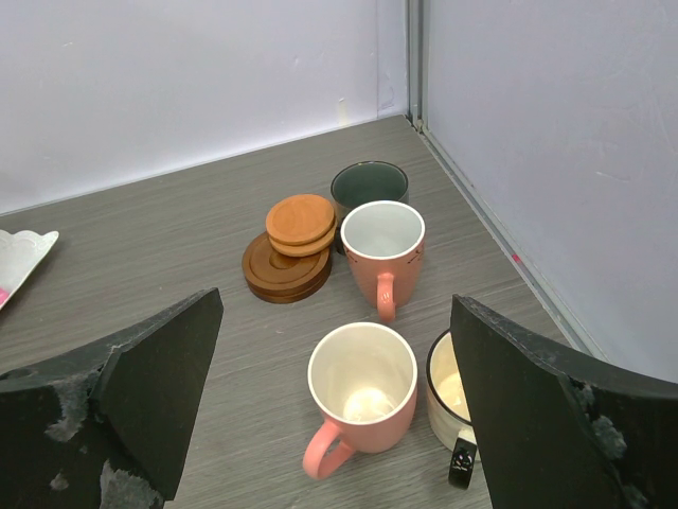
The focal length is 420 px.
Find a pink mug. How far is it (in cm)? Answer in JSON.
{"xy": [363, 365], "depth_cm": 35.7}
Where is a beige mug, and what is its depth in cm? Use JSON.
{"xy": [462, 445], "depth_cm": 30.2}
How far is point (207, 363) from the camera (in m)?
0.137
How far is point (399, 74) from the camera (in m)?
0.729
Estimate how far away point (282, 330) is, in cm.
46.4
